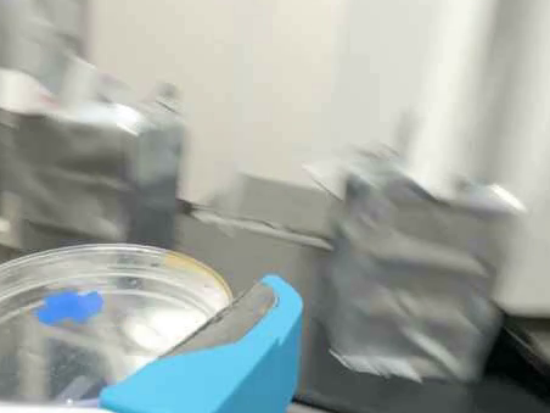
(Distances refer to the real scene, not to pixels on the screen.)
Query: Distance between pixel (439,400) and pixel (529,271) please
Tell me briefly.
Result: Pixel (439,400) and pixel (529,271) sit about 99mm from each other.
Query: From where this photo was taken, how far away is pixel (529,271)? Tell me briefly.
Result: Measured from the camera, pixel (529,271) is 334mm away.
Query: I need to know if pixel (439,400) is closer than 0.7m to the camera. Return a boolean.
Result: true
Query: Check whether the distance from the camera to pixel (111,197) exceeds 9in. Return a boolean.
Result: true
